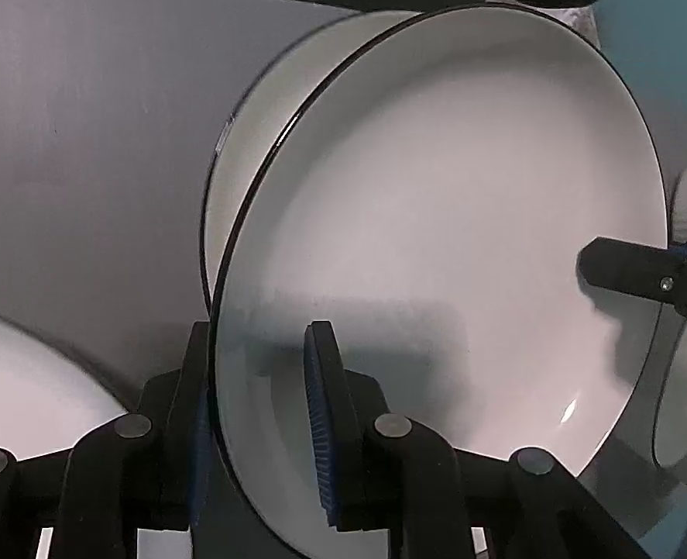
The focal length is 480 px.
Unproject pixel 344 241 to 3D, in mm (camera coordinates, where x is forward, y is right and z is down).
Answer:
(130, 0, -10)

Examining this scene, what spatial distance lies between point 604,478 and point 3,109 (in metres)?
0.458

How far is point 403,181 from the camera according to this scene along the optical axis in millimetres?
132

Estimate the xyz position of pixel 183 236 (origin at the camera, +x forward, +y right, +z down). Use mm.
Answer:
(166, -58, -15)

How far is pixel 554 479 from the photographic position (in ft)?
0.236

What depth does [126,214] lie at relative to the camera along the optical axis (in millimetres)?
159

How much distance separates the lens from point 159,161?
16.0cm

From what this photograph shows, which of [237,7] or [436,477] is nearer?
[436,477]

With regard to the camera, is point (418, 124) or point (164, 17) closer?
point (418, 124)

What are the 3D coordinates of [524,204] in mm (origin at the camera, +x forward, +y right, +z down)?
(153, 62, -23)

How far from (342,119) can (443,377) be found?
0.092 meters

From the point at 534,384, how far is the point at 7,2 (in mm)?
253

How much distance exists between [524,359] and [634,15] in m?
0.685

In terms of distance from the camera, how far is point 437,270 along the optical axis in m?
0.150

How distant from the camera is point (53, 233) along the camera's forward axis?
15.1 centimetres

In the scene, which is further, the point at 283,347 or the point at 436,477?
the point at 283,347

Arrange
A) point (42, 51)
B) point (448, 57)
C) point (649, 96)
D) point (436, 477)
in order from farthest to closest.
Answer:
point (649, 96) → point (42, 51) → point (448, 57) → point (436, 477)

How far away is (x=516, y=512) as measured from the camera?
0.068m

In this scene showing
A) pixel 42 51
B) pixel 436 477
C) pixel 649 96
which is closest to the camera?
pixel 436 477

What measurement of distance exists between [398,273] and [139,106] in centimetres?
10.9

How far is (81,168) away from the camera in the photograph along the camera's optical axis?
0.151 meters

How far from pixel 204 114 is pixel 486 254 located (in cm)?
11.2

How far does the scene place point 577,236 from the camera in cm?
16.1
